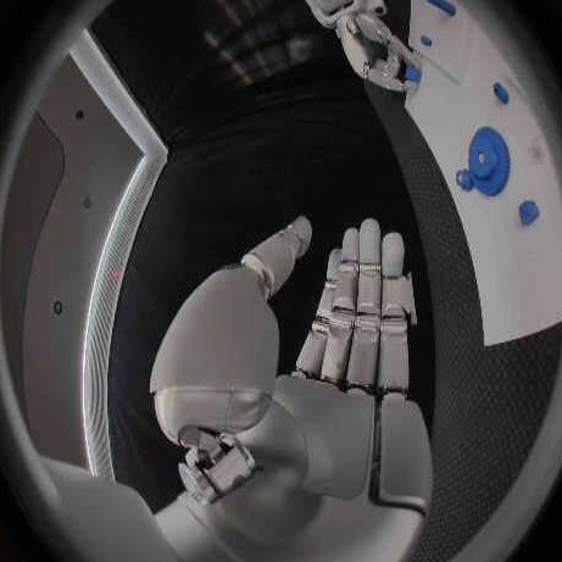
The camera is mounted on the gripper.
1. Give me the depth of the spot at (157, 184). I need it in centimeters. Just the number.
124
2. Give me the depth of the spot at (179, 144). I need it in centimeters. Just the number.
135
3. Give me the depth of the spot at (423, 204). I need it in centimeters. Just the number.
24
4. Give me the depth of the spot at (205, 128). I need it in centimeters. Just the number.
124
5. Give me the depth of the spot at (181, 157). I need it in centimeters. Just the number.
125
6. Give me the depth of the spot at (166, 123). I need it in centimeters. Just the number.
109
